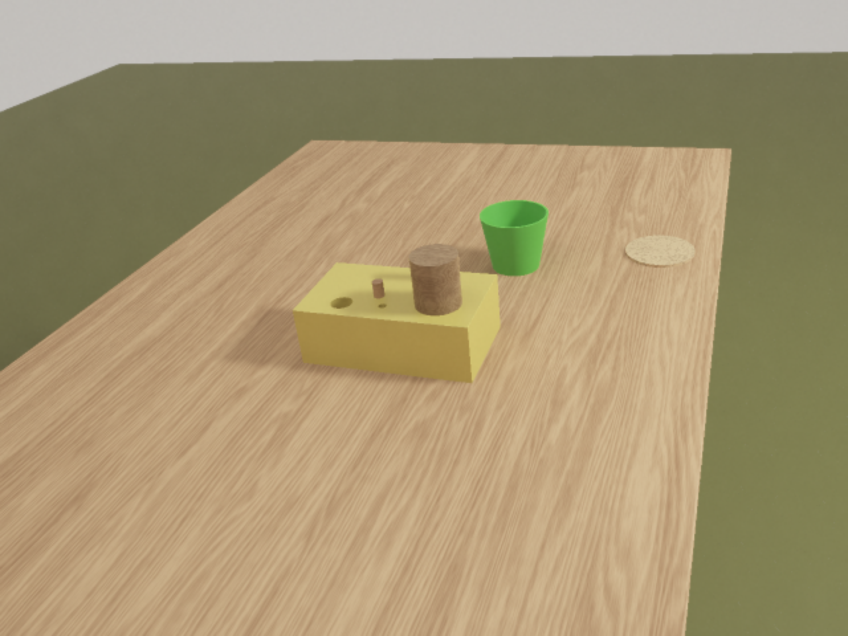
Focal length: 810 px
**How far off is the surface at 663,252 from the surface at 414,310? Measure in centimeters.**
40 cm

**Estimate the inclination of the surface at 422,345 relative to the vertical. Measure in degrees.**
0°

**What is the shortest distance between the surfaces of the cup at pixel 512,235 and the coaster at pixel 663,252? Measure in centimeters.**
12 cm

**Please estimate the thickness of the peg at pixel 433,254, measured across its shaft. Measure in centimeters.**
5 cm

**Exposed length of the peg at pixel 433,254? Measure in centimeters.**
6 cm

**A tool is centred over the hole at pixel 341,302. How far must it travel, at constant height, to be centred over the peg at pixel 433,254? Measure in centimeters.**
11 cm

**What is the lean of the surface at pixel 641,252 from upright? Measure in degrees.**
90°

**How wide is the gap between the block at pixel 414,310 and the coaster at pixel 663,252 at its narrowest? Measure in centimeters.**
24 cm

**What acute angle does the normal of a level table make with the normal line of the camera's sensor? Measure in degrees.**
60°

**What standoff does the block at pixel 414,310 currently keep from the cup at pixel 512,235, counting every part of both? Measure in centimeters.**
11 cm

